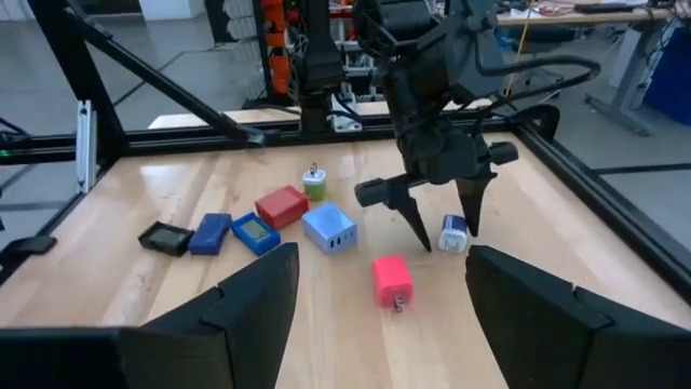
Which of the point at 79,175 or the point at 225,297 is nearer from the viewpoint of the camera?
the point at 225,297

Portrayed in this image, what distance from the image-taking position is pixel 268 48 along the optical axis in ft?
8.294

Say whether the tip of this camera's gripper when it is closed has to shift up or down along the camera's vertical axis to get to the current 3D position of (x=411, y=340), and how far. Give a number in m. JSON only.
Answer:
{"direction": "down", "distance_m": 0.112}

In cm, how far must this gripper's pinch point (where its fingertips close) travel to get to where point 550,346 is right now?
5.1

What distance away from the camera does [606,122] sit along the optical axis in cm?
253.5

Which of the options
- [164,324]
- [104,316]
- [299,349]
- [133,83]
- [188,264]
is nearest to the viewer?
[164,324]

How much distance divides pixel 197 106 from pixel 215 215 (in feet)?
0.768

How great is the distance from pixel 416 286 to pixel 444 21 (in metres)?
0.257

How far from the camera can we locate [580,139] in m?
2.343

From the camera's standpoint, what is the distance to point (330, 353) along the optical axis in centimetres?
31.4

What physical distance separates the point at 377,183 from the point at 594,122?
2.851 metres

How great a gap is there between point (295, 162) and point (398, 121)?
268mm

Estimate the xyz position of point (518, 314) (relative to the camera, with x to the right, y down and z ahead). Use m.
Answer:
(0.038, 0.026, 0.078)

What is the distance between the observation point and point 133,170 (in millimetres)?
587

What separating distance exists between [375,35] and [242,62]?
2.717 meters

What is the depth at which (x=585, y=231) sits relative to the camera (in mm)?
427

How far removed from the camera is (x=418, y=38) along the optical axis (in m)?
0.329

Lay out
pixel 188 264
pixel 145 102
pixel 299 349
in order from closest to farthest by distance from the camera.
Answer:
pixel 299 349 → pixel 188 264 → pixel 145 102

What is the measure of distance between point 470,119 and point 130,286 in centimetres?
60.0

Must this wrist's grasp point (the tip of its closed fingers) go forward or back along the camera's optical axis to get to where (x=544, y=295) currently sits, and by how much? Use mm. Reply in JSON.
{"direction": "back", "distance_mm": 39}

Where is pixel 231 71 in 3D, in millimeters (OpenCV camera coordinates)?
(-1086, -1191, 3284)

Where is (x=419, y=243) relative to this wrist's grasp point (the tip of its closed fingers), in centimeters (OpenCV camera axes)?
(7.6, 3.5, 31.4)

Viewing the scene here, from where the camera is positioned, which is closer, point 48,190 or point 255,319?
point 255,319

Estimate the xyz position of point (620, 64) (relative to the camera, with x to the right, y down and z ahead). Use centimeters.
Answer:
(215.1, -105.9, 274.0)

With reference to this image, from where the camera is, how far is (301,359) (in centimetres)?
31.1

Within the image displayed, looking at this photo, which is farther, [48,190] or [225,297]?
[48,190]

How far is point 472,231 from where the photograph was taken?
41.4cm
